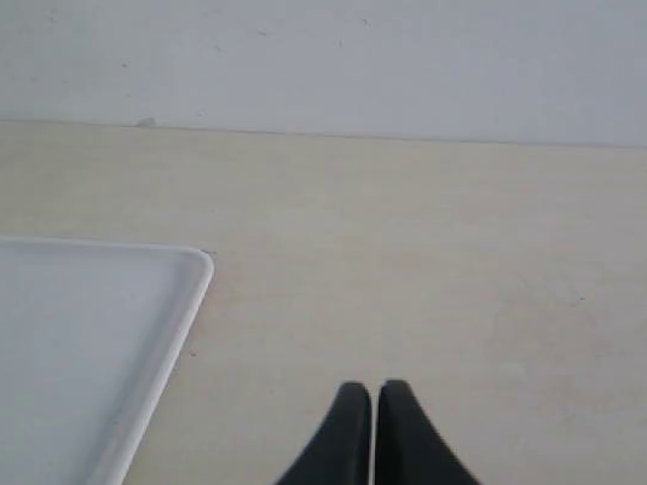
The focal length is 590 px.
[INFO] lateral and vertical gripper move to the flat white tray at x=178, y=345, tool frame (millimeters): left: 122; down: 104
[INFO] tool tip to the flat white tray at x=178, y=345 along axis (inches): 9.0
